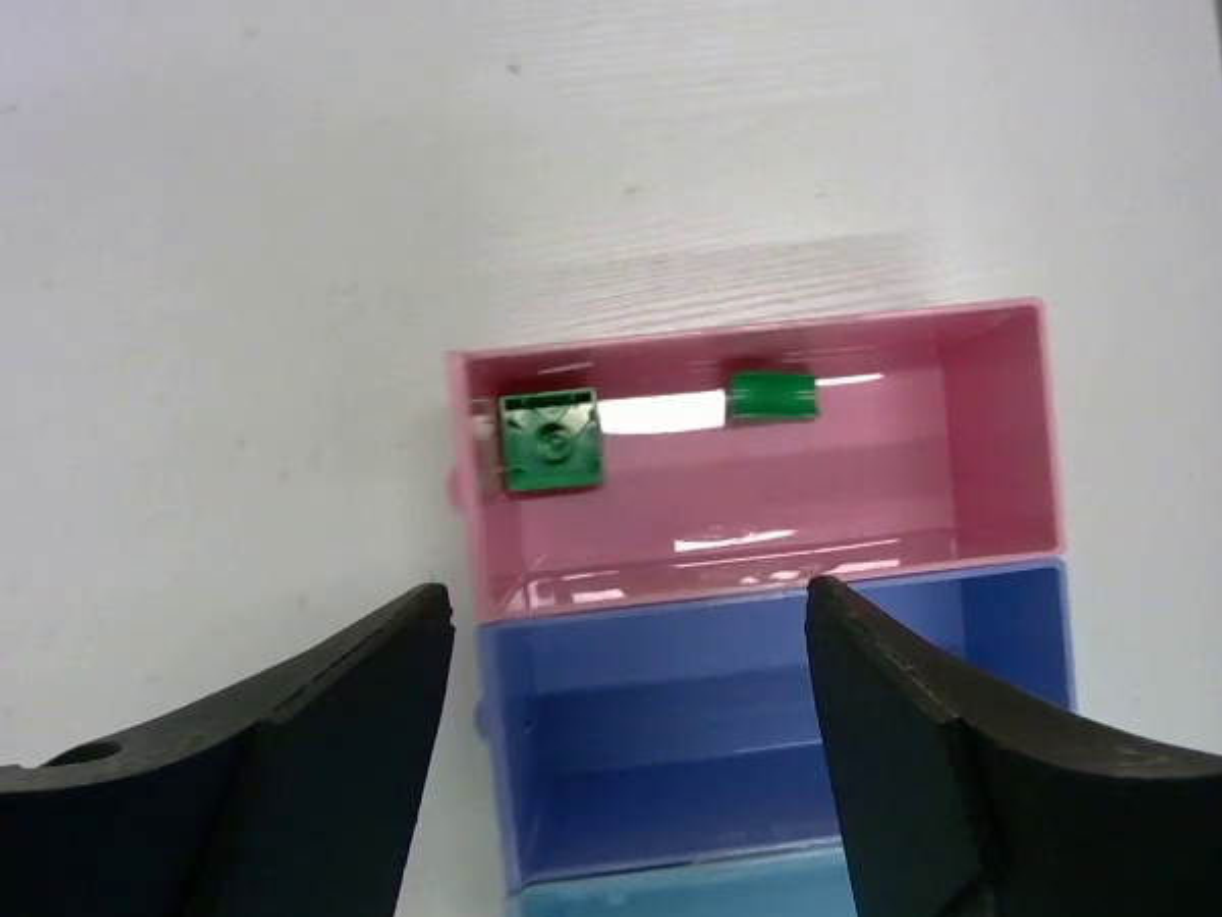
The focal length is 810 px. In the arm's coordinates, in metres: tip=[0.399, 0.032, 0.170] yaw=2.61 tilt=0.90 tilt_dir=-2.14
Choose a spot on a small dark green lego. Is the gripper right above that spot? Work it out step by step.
Small dark green lego: at (550, 428)
Spot straight below the gripper: (623, 558)
Gap right in the picture ≈ -0.024 m
Gap up in the picture ≈ 0.045 m
Picture right, in the arm's axes = (cos(yaw), sin(yaw)) = (cos(2.61), sin(2.61)) = (-0.862, 0.507)
Picture up, in the arm's axes = (-sin(yaw), cos(yaw)) = (-0.507, -0.862)
Move = gap right * picture right + gap up * picture up = -0.024 * (-0.862, 0.507) + 0.045 * (-0.507, -0.862) = (-0.002, -0.051) m
Goal = tip + move = (0.399, 0.032) + (-0.002, -0.051) = (0.397, -0.019) m
Distance to move = sqrt((-0.002)^2 + (-0.051)^2) = 0.051 m
Lined up (within 0.02 m)? 0.051 >= 0.02, so no
